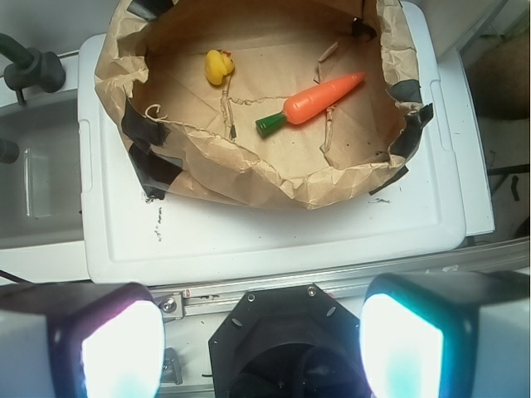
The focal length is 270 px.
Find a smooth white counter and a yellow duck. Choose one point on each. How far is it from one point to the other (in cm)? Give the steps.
Smooth white counter: at (249, 235), depth ≈ 28.3 cm
Yellow duck: at (219, 66), depth ≈ 27.5 cm
Offset across the image ≈ 17.5 cm
Depth offset = 28.3 - 27.5 = 0.8 cm
Straight-line distance = √(offset across the image² + depth offset²) = √(17.5² + 0.8²) = 17.5 cm
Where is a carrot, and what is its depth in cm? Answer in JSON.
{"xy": [319, 100], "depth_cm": 27.5}
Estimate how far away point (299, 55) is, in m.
0.30
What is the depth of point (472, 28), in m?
0.23
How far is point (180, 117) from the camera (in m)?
0.29
